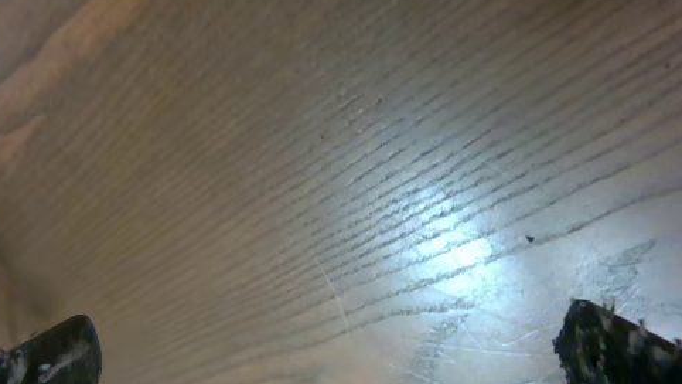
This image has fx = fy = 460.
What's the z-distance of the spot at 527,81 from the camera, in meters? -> 0.158 meters.
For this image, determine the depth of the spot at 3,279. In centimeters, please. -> 26.2 centimeters.
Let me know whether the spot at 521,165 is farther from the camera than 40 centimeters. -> No.
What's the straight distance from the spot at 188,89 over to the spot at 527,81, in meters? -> 0.128 meters.
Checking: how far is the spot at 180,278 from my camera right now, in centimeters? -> 23.1 centimeters.
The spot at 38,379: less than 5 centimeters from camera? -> No.
